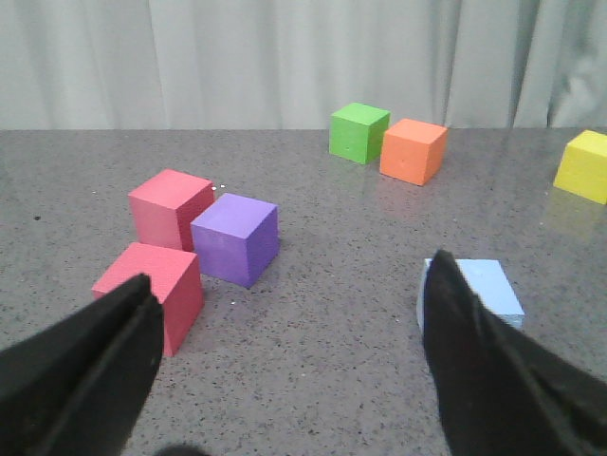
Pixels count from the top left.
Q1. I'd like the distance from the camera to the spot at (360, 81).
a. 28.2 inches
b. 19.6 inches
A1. a

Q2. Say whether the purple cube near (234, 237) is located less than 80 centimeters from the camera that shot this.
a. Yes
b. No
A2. a

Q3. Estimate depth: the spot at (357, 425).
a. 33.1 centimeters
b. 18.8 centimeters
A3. a

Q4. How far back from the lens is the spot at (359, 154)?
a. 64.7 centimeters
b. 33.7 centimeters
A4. a

